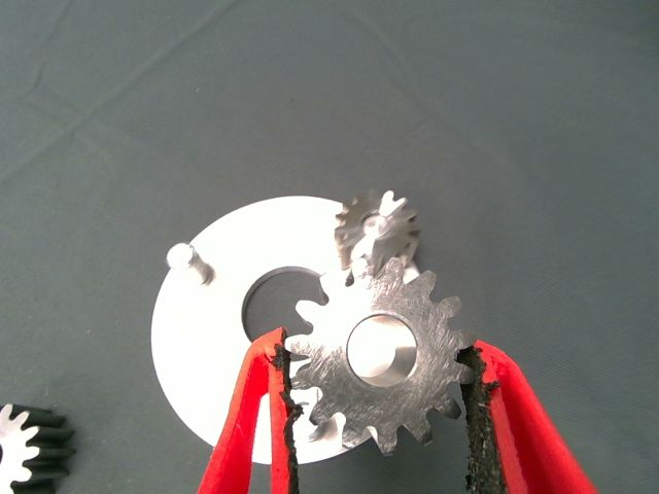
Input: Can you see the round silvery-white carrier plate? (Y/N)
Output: Y
